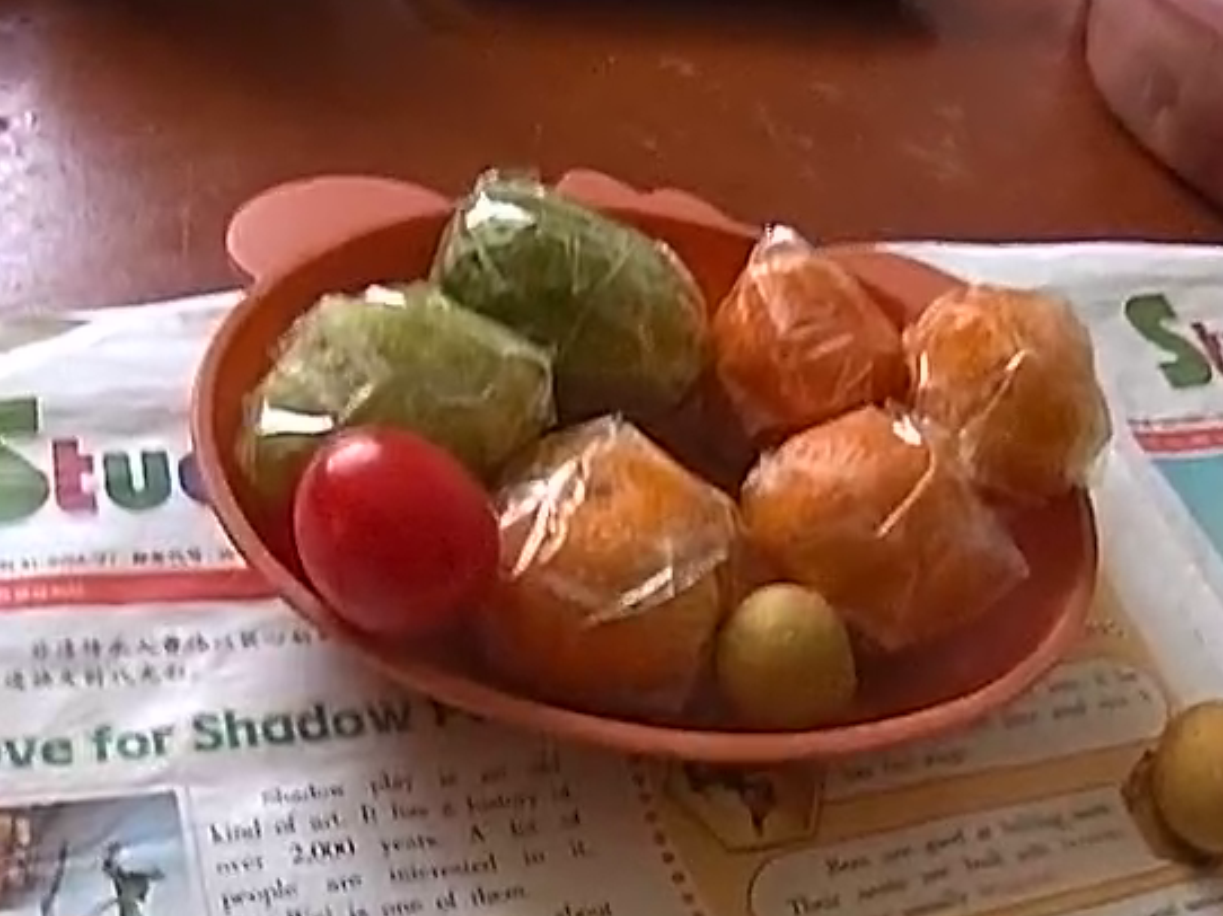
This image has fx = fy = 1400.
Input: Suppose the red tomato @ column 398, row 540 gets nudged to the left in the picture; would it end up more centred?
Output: no
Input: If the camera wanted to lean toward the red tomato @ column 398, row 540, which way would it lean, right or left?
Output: left
